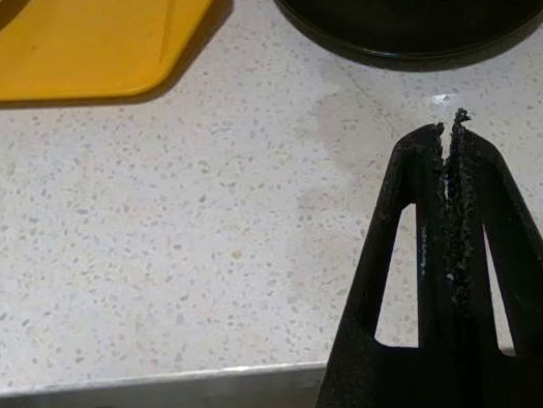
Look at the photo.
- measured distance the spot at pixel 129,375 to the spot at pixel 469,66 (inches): 10.2
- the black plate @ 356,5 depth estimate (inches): 16.6
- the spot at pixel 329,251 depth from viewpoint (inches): 13.8
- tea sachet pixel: no tea sachet in this image
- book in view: no
